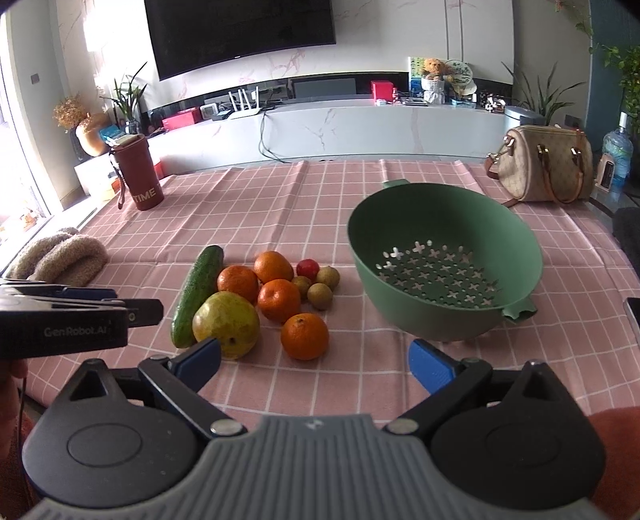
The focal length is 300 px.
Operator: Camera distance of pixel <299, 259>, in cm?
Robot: It's roughly 37.3 cm from the lens.
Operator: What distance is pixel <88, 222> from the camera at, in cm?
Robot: Close to 57.9 cm.
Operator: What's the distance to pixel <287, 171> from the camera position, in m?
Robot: Its depth is about 0.595 m.
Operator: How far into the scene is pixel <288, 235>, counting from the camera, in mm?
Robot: It's about 419 mm away.
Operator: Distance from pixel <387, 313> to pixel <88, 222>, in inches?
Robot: I get 28.5 in.
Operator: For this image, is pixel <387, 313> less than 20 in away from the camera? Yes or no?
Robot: Yes
